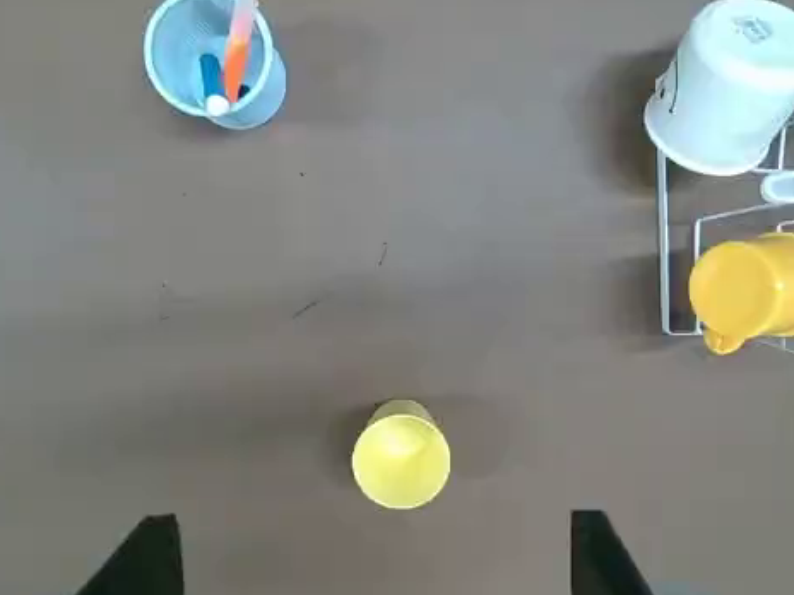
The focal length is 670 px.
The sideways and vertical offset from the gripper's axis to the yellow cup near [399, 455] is 1 centimetre left and 13 centimetres down.
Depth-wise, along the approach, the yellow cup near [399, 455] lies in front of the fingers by 38 centimetres.
